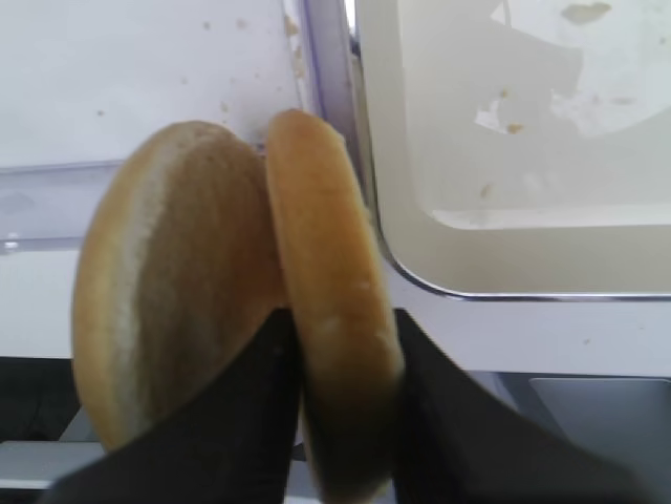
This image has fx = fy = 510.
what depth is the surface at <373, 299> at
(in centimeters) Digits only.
8.4
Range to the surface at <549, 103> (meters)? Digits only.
0.147
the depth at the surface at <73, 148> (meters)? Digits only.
0.180
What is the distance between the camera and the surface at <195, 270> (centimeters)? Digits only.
11.4
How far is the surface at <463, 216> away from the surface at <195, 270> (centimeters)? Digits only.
9.3
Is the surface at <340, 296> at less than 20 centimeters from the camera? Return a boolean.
true
